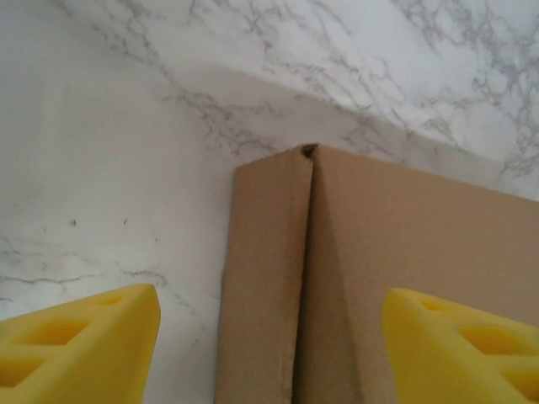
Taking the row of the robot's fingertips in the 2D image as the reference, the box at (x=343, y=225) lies above it.
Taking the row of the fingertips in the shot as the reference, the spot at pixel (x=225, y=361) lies below it.
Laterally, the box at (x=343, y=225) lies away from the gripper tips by 0.025m to the right.
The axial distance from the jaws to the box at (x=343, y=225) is 0.028m.
